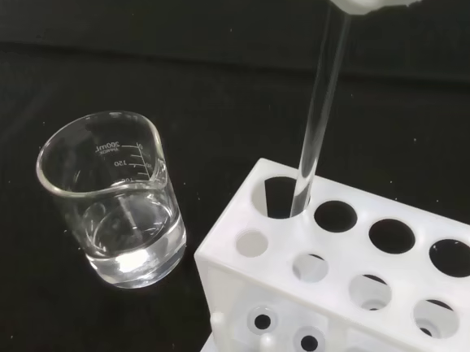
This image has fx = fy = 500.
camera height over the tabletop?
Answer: Approximately 29.3 centimetres.
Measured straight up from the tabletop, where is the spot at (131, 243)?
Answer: Approximately 4.4 centimetres.
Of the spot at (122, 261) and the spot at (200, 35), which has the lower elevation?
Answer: The spot at (200, 35).
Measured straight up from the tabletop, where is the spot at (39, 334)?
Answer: Approximately 0.0 centimetres.
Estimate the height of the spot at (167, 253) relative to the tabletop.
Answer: Approximately 2.0 centimetres.
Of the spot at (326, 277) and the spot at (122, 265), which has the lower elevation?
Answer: The spot at (122, 265).
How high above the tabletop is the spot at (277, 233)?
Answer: Approximately 9.1 centimetres.
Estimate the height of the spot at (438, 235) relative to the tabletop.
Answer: Approximately 9.0 centimetres.
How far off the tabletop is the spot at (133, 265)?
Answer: Approximately 2.5 centimetres.
